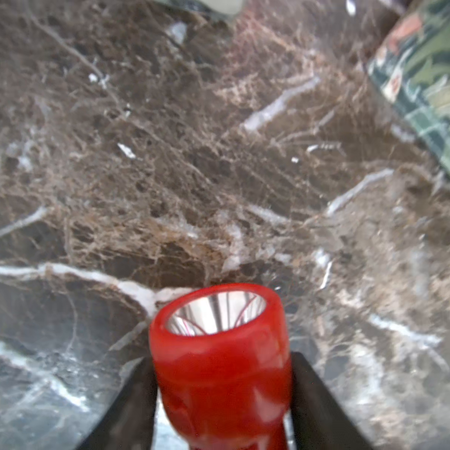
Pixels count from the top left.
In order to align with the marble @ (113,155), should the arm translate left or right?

Left

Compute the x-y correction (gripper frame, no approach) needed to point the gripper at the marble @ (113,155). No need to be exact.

Left 4 cm / up 7 cm

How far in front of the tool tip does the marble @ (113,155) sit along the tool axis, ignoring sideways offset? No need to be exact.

4 cm

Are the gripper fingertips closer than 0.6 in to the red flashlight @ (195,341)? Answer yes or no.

No

